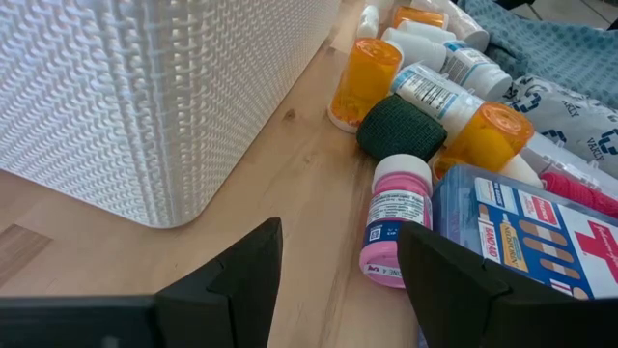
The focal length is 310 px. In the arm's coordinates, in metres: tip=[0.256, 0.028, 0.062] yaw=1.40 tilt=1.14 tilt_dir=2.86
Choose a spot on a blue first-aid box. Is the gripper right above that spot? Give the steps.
Blue first-aid box: pixel (526, 227)
Where the gripper would land: (303, 304)
Offset right in the image: about 0.123 m
Offset up in the image: about 0.041 m
Image right, in the arm's axes = (cos(yaw), sin(yaw)) = (cos(1.40), sin(1.40)) = (0.170, 0.985)
Image up, in the arm's axes = (-sin(yaw), cos(yaw)) = (-0.985, 0.170)
Move = offset right * image right + offset up * image up = 0.123 * (0.170, 0.985) + 0.041 * (-0.985, 0.170) = (-0.019, 0.128) m
Target = tip + move = (0.256, 0.028) + (-0.019, 0.128) = (0.237, 0.156) m
Length of the move = sqrt((-0.019)^2 + 0.128^2) = 0.129 m
Lined up (within 0.02 m)? 0.129 >= 0.02, so no
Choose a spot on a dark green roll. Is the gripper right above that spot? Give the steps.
Dark green roll: pixel (401, 126)
Where the gripper would land: (303, 304)
Offset right in the image: about 0.065 m
Offset up in the image: about 0.125 m
Image right, in the arm's axes = (cos(yaw), sin(yaw)) = (cos(1.40), sin(1.40)) = (0.170, 0.985)
Image up, in the arm's axes = (-sin(yaw), cos(yaw)) = (-0.985, 0.170)
Move = offset right * image right + offset up * image up = 0.065 * (0.170, 0.985) + 0.125 * (-0.985, 0.170) = (-0.112, 0.085) m
Target = tip + move = (0.256, 0.028) + (-0.112, 0.085) = (0.144, 0.113) m
Length of the move = sqrt((-0.112)^2 + 0.085^2) = 0.141 m
Lined up (within 0.02 m)? 0.141 >= 0.02, so no
